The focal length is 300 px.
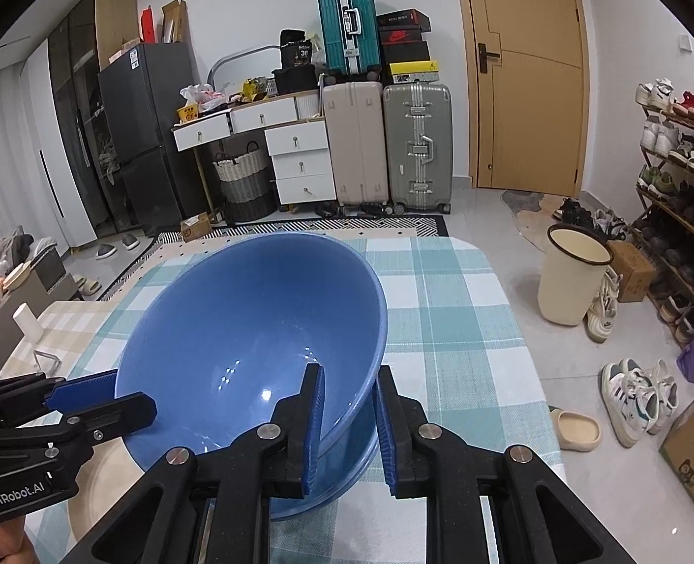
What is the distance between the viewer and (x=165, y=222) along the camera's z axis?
2.225 meters

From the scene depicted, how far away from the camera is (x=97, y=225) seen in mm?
2477

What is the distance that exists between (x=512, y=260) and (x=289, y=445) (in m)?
1.624

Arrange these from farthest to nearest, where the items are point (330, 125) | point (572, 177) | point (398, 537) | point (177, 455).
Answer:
point (572, 177)
point (330, 125)
point (398, 537)
point (177, 455)

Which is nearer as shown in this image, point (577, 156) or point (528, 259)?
point (528, 259)

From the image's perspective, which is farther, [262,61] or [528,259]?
[262,61]

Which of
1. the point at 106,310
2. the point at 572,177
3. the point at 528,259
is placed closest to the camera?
the point at 106,310

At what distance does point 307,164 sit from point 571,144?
2.229 meters

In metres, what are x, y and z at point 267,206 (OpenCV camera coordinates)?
(-0.604, -0.581, 2.212)

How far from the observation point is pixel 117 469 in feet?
0.835

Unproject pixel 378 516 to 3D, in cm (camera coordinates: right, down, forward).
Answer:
(2.9, 21.6, 21.6)

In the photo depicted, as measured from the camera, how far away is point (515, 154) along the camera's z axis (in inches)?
81.12

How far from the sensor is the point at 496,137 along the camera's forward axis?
6.622 ft

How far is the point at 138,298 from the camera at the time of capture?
579 millimetres

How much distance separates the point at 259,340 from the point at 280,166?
6.280 feet

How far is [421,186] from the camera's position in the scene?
181.6 cm

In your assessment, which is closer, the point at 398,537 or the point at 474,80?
the point at 398,537

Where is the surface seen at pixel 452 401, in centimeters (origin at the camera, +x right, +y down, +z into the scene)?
(12.2, 13.6, 31.1)

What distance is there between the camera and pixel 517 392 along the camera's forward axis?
303 mm

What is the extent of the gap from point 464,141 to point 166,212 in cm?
250.6

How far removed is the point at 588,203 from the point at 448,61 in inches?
65.91

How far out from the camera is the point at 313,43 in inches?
59.13

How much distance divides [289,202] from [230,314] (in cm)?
196.3
